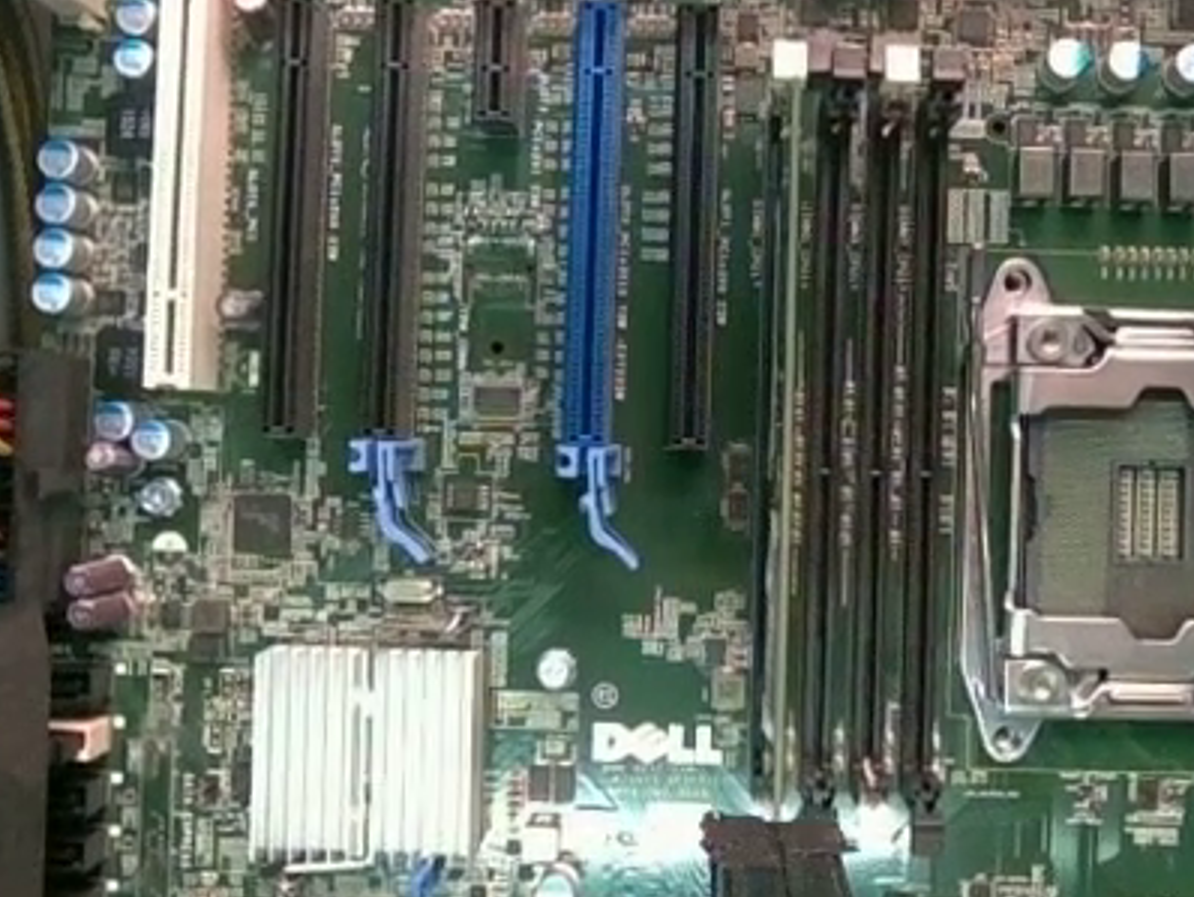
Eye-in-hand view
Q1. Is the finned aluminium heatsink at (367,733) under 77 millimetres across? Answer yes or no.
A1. yes

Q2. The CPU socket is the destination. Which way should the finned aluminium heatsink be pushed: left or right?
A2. right

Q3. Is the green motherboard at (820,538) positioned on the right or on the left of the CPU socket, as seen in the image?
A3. left

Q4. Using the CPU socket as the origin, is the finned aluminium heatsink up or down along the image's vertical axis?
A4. down

